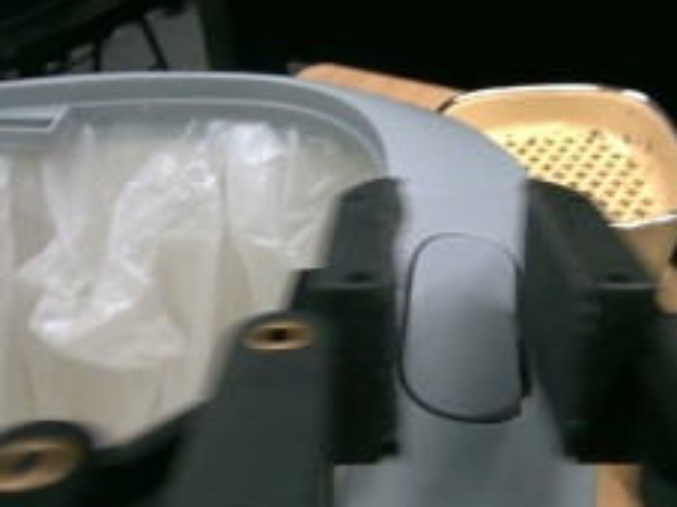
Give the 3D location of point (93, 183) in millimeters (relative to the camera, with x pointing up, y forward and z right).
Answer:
(21, 203, -72)

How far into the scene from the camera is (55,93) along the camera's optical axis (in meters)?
0.197

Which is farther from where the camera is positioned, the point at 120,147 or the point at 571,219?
the point at 120,147

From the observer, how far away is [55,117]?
0.197 metres

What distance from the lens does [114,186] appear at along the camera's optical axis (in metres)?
0.202

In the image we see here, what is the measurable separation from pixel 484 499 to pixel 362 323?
0.098 feet

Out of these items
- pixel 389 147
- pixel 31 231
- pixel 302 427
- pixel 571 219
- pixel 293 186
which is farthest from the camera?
pixel 31 231

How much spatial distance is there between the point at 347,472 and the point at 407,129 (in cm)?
9.4

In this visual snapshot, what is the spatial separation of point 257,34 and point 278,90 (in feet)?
4.646

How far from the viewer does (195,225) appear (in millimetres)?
199

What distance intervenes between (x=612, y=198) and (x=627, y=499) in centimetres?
16.4

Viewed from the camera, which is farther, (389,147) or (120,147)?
(120,147)

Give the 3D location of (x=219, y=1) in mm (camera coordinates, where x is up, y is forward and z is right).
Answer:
(561, 1480, -260)

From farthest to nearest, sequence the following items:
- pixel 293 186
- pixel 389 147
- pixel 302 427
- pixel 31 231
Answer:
pixel 31 231, pixel 293 186, pixel 389 147, pixel 302 427

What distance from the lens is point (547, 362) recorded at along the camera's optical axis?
0.276 ft

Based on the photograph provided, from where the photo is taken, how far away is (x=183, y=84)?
191mm

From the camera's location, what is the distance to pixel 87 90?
197 mm

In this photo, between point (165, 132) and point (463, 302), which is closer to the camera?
point (463, 302)

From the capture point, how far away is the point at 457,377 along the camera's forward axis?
0.089 meters

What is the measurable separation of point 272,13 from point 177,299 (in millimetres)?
1399

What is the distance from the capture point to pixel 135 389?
8.78 inches

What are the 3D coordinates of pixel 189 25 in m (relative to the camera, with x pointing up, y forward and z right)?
(0.820, 2.404, -0.527)

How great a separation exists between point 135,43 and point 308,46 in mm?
1131
